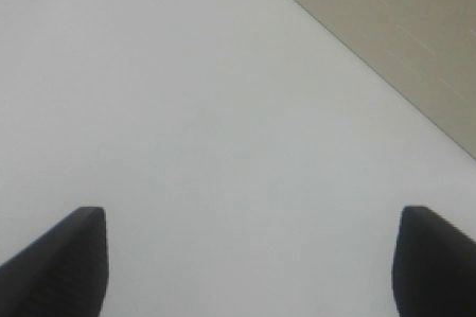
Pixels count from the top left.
How do I reposition the tool tip sideways and up or down so it's aimed at the beige basket near x=441, y=7?
Pointing the fingers straight at the beige basket near x=441, y=7 calls for a shift of 0.135 m to the right and 0.006 m up.

How far does the arm still need to advance before the fingertips are even with the beige basket near x=441, y=7?
The forward distance from the fingertips along the gripper's pointing direction to the beige basket near x=441, y=7 is 0.259 m.

